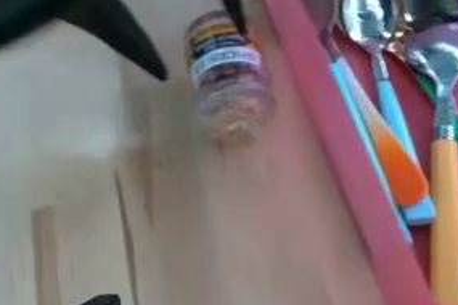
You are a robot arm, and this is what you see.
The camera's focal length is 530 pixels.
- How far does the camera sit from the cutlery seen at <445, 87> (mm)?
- 271mm, roughly.
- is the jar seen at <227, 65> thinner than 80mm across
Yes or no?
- yes
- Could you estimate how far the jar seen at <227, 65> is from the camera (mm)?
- 246mm from the camera.
